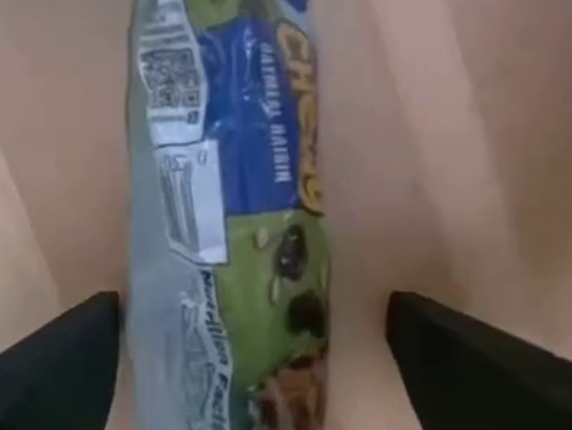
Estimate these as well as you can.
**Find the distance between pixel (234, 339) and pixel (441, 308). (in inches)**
~1.8 inches

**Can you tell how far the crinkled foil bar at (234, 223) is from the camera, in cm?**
Looks like 7.1 centimetres.

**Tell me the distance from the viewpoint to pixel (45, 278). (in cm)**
The depth is 10.3 centimetres.

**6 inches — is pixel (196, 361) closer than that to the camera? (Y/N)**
Y

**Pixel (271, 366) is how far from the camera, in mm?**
Looks like 76 millimetres.

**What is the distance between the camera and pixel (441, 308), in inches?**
4.0 inches from the camera.

